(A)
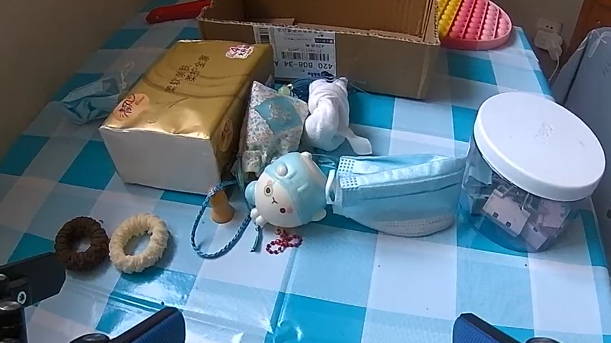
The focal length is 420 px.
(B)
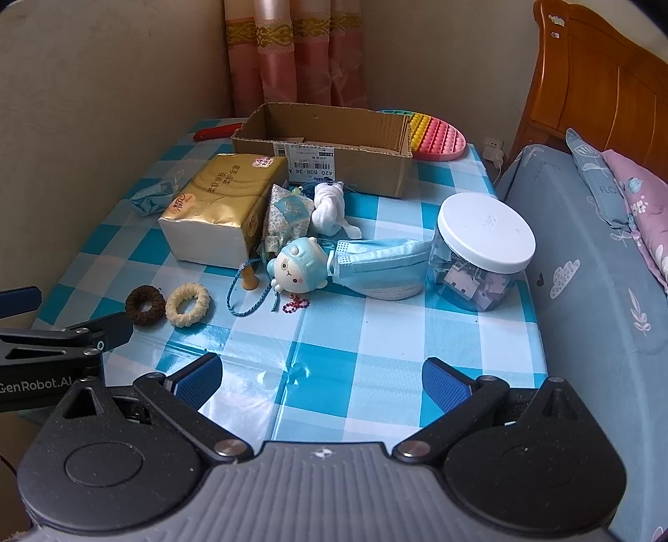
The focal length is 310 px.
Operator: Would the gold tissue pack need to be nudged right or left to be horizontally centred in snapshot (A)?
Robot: Right.
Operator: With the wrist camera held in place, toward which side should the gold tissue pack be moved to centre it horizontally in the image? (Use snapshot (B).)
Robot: Right.
